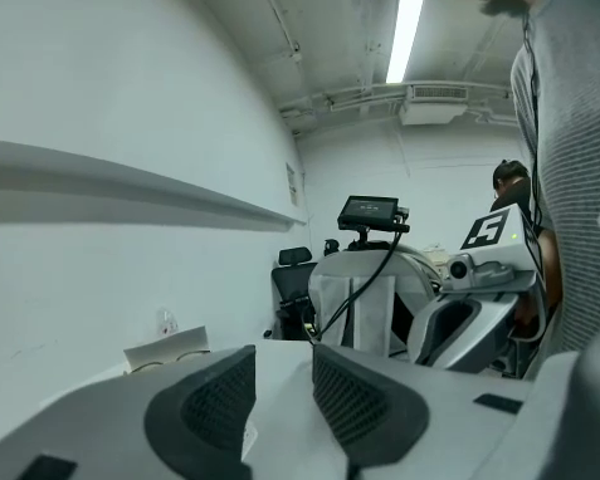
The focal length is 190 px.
Comparing the point at (240, 113) with the point at (383, 132), the object at greater depth is the point at (383, 132).
Of the point at (350, 409) and the point at (345, 94), the more remote from the camera is the point at (345, 94).
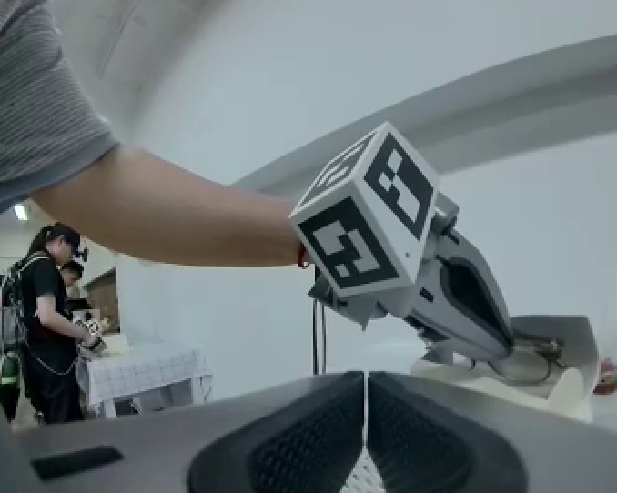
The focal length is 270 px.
Comparing the point at (262, 253) with the point at (577, 197), the object at greater depth is the point at (577, 197).
Of the point at (193, 341) and the point at (159, 204), the more remote from the camera is the point at (193, 341).
